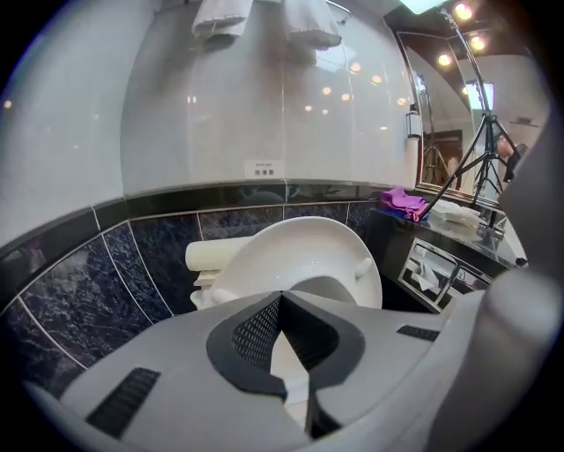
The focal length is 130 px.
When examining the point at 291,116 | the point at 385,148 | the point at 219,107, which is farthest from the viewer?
the point at 385,148

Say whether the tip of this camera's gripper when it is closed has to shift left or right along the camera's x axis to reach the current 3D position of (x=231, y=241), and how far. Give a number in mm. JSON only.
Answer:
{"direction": "left", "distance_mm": 127}

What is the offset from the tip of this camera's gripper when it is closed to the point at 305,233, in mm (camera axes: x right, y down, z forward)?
(27, -41, 66)

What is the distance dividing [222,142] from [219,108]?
8.9 cm

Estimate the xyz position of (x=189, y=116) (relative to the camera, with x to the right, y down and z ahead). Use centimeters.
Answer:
(-21.2, -25.5, 23.0)

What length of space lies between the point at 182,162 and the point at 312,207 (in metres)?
0.366

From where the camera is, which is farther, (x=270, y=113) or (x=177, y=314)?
(x=177, y=314)

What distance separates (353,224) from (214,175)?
47.5 cm

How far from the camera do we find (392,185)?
447mm

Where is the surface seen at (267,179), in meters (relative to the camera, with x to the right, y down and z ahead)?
(-0.030, -0.114, 0.330)

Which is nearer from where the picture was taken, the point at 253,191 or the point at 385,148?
the point at 253,191

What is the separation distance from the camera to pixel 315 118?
0.991 feet

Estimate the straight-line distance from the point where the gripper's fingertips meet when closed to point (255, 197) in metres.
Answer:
0.264

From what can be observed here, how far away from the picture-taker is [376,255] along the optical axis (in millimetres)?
450

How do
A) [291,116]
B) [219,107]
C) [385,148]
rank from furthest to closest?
[385,148] → [291,116] → [219,107]

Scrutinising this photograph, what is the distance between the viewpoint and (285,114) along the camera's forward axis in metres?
0.283

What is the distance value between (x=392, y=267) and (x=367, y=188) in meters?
0.299

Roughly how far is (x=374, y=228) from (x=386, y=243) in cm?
7.6

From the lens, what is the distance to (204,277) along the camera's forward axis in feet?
0.880

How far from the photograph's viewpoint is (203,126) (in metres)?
0.248

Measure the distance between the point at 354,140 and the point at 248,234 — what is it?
43.7cm

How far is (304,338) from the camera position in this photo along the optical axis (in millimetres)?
74

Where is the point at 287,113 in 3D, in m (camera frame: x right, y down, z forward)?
(0.022, -0.283, 0.283)

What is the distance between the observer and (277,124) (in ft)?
0.945

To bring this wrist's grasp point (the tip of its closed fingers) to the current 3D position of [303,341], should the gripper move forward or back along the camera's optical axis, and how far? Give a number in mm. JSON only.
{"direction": "back", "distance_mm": 36}

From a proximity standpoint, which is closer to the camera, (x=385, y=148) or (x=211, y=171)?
(x=211, y=171)

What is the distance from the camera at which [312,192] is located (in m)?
0.368
